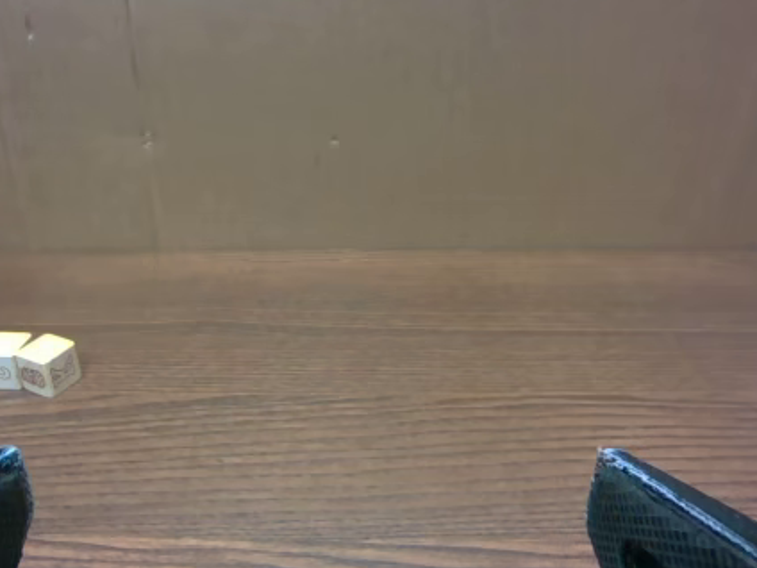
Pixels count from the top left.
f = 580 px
**Depth estimate for the pale block at pixel 47,361, please. Tell me briefly.**
Somewhere near 39.5 cm.

**Quick check: the pale block at pixel 47,361 wider than 9.7 cm?**
no

